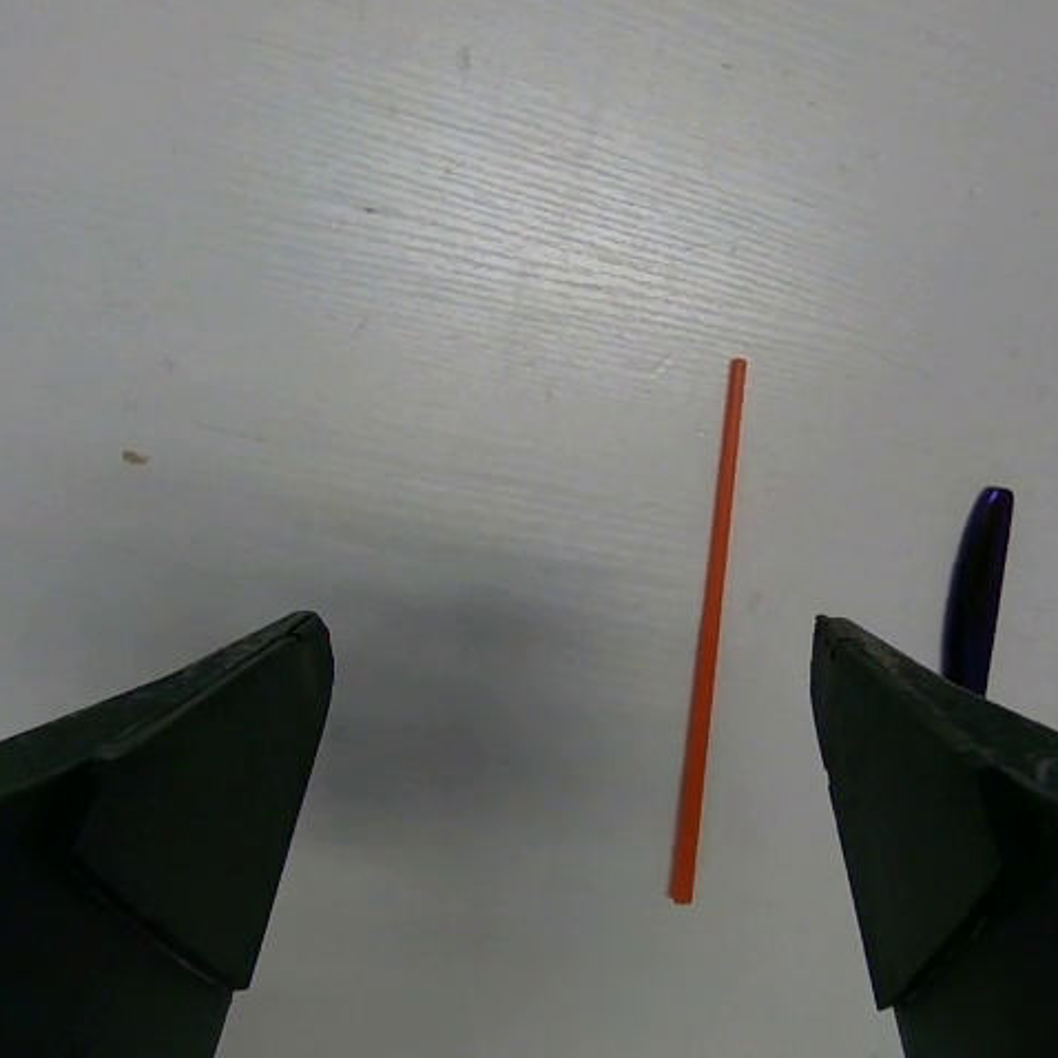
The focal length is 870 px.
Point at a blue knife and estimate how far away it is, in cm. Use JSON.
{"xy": [974, 581], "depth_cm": 30.2}
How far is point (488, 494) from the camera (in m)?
0.274
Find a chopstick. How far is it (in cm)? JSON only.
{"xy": [709, 627], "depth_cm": 29.2}
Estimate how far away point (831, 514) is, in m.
0.293
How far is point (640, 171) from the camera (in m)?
0.265
